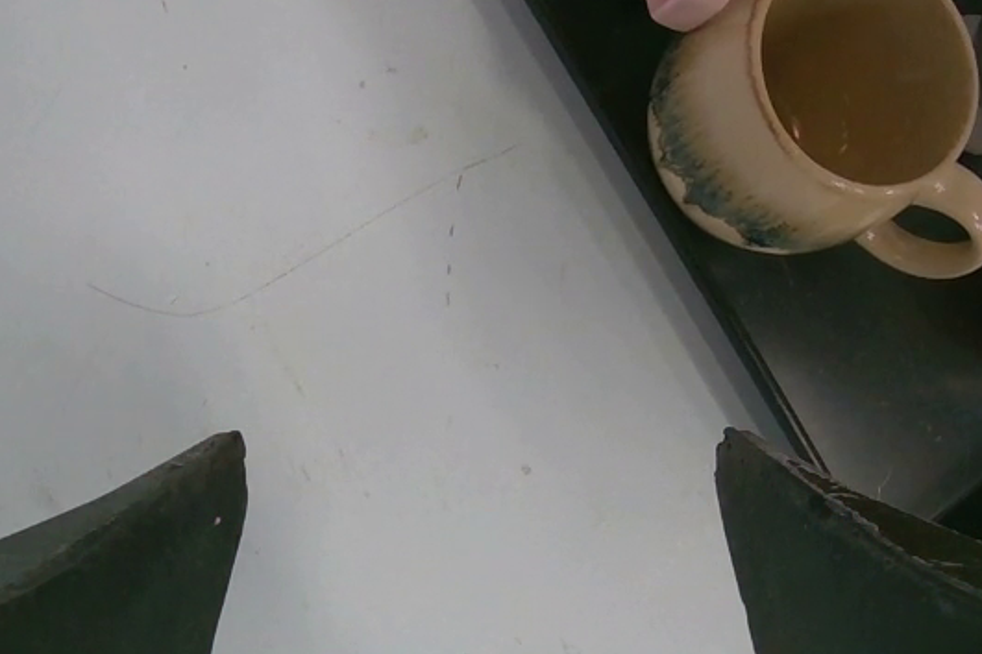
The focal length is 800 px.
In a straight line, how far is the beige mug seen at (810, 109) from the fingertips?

I'd put it at 24.2 cm.

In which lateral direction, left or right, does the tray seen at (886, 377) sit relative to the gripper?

Right, I think.

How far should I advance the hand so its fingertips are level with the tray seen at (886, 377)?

Something like 13.1 cm.

